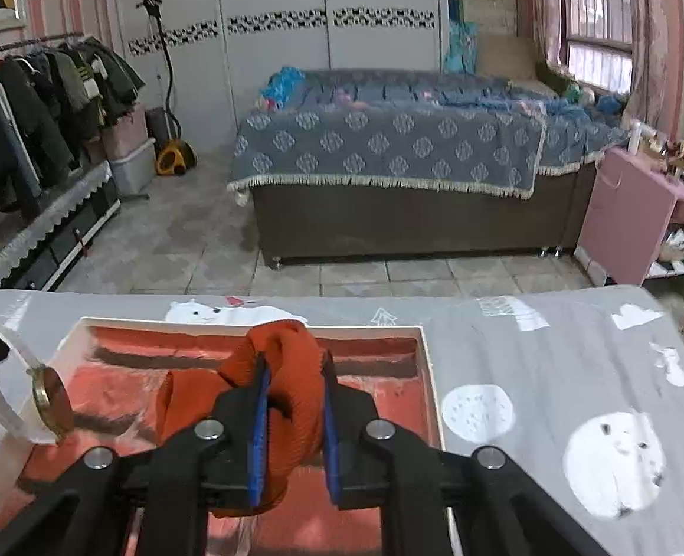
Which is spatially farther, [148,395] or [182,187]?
[182,187]

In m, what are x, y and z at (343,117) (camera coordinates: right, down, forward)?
(0.017, -0.596, 1.264)

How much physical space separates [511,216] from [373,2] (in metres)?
2.348

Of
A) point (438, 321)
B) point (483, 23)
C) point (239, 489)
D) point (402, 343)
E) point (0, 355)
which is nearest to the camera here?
point (239, 489)

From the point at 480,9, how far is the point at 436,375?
12.035ft

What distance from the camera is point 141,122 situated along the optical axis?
246.9 cm

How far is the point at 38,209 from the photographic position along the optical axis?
125.7 cm

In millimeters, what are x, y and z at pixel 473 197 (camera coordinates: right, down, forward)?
(583, -343, 1495)

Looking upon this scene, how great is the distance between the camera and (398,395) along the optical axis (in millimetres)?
278

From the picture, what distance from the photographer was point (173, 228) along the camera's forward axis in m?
2.034

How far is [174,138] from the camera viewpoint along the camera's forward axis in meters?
2.786

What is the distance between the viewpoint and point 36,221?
1.369 metres

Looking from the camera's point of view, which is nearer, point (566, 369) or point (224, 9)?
point (566, 369)

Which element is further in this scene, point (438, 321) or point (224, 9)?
point (224, 9)

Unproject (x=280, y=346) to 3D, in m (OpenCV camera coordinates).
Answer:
(-0.020, 0.022, 0.115)

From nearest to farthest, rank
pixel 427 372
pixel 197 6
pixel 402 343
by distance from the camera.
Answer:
1. pixel 427 372
2. pixel 402 343
3. pixel 197 6

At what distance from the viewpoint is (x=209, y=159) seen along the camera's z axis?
10.017ft

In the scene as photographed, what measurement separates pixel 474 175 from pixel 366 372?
52.81 inches

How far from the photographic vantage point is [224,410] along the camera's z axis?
8.1 cm

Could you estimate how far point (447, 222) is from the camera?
1.577 meters

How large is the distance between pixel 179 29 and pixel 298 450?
3.607 m

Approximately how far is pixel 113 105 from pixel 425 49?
103.50 inches

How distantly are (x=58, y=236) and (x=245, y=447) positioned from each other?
217.9 cm
